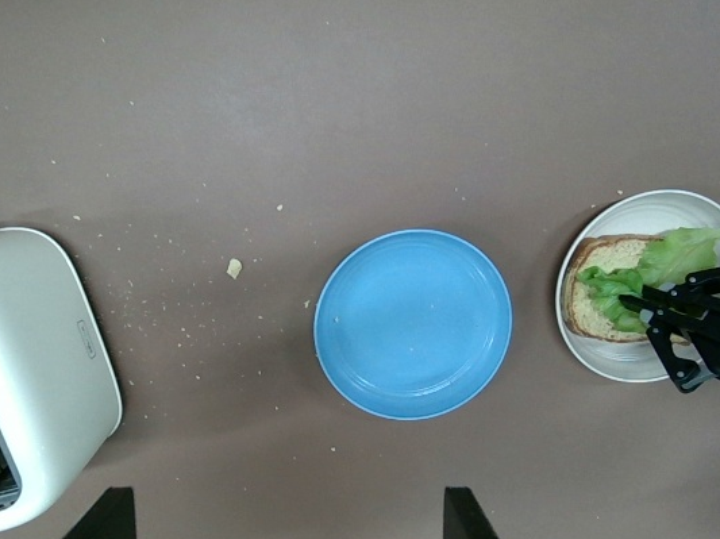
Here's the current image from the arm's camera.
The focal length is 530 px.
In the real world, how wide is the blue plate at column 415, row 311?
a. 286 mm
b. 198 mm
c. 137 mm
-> b
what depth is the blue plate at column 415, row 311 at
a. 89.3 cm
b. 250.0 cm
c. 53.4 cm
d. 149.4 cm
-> c
